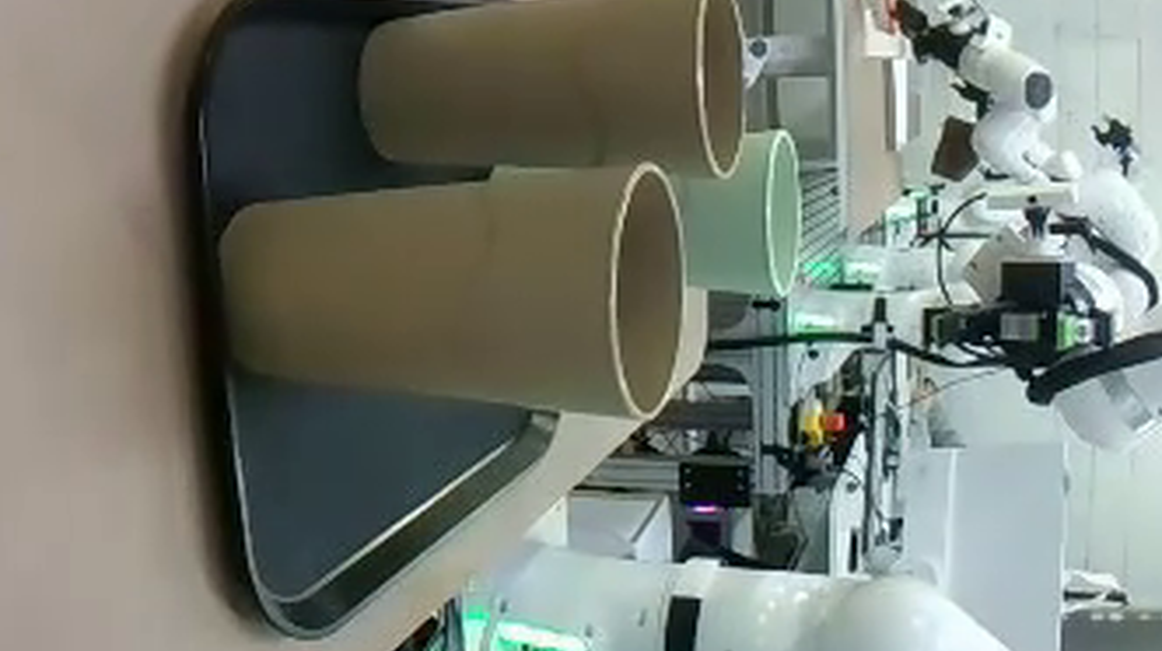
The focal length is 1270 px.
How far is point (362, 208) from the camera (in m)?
0.428
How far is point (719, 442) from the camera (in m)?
2.117
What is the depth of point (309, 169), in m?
0.505
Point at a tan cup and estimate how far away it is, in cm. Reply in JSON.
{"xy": [617, 75], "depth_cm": 48.3}
